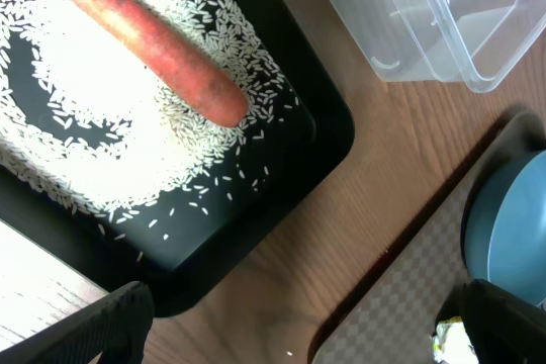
If the gripper shifted slightly right, as seen from its camera, would its distance to the carrot become smaller or larger?
Larger.

Would a gripper entering from the left border of the photo reach the black tray at pixel <180, 276> sooner than one entering from the right border?
Yes.

